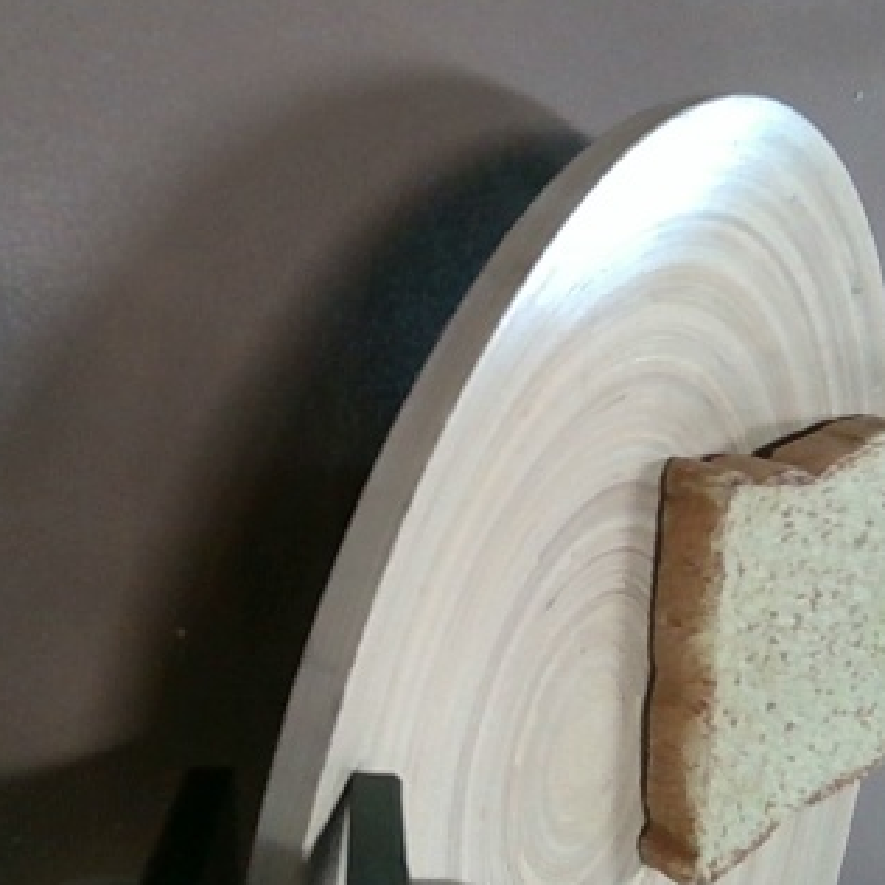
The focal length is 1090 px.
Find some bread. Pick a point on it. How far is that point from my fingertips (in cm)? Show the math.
Where the fingertips would meet: at (285, 876), depth ~ 16.4 cm
Bread: at (819, 637), depth ~ 30.7 cm
Ahead = object depth - fingertip depth = 30.7 - 16.4 = 14.3 cm
Right of the fingertips ~ 14.3 cm
Down from the fingertips ~ -1.4 cm
Distance = sqrt(ahead**2 + right**2 + down**2) = sqrt(14.3**2 + 14.3**2 + (-1.4)**2) = 20.3 cm
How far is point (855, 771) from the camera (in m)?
0.33
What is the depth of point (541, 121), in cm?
24.8
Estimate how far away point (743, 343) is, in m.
0.28
